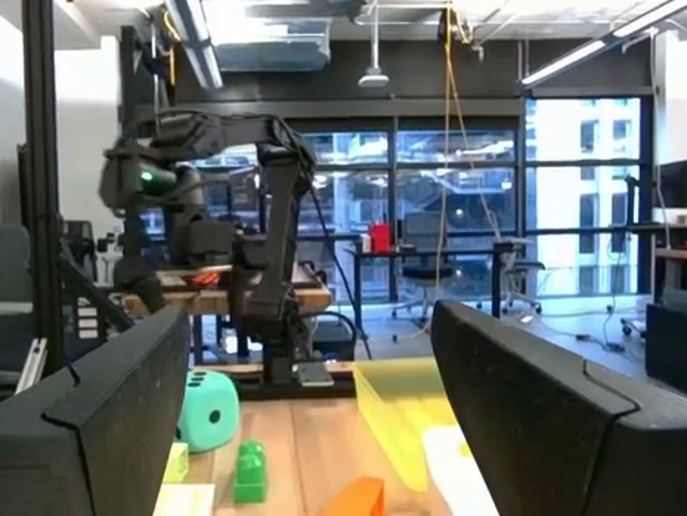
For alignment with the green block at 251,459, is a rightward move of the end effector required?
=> no
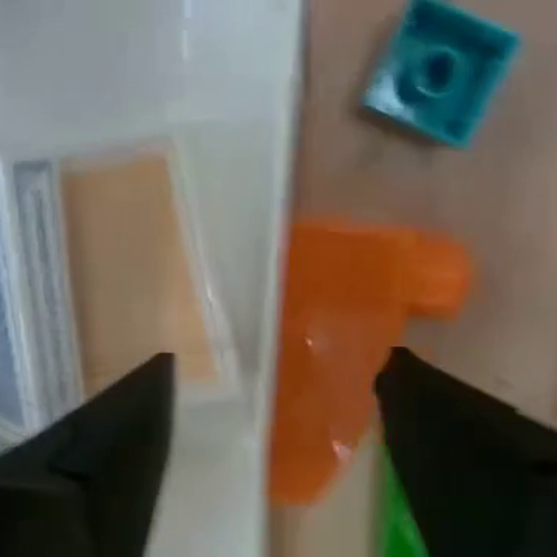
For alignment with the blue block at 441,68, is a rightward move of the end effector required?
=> yes
